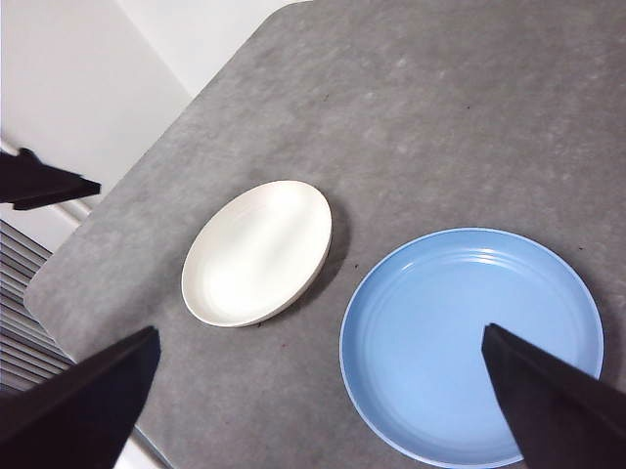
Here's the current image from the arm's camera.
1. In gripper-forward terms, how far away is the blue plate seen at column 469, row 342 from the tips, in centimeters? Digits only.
20.1
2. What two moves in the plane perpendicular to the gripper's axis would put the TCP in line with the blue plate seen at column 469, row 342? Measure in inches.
4.8 right and 5.6 down
